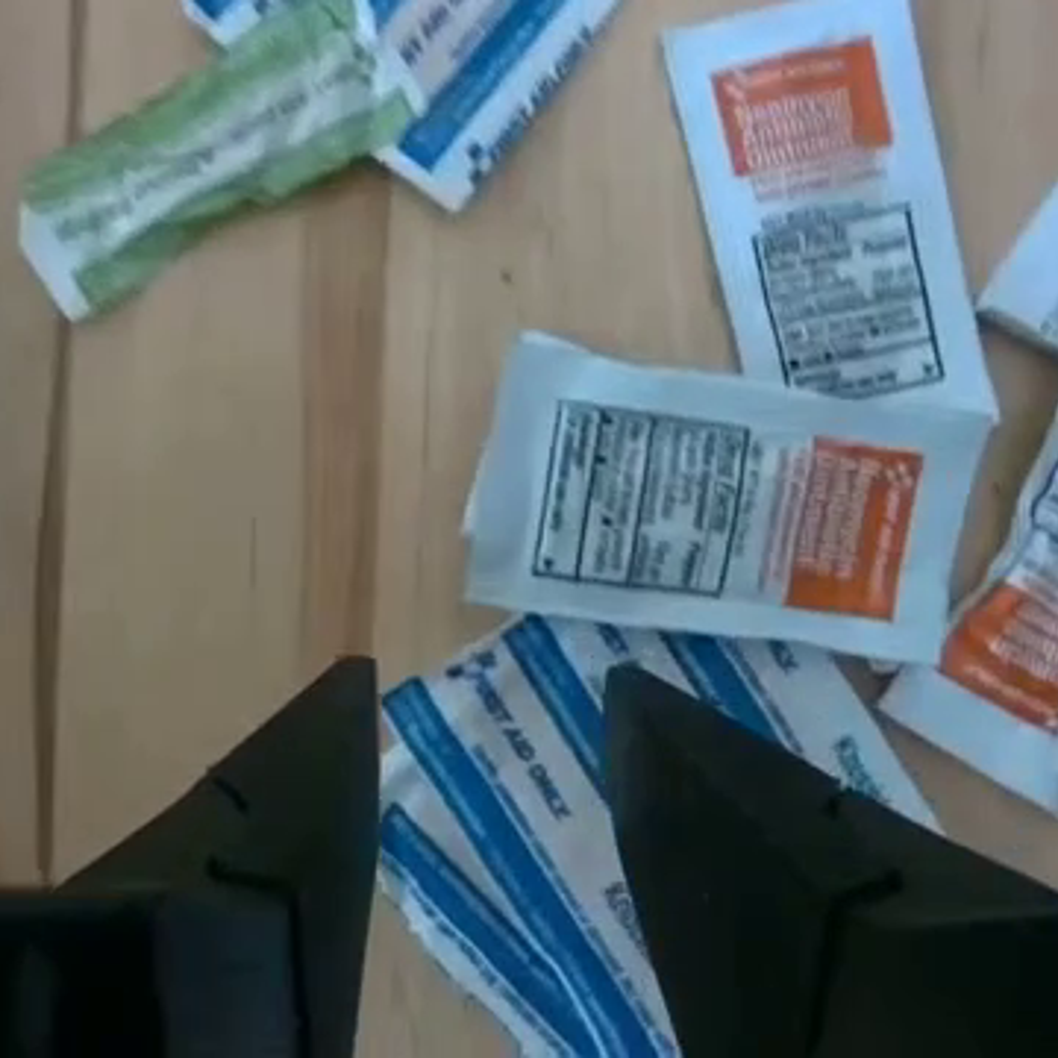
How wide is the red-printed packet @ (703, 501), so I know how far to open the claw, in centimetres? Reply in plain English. I'd estimate 3.4 centimeters.
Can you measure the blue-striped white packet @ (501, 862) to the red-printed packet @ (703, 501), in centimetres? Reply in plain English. Somewhere around 5.5 centimeters.
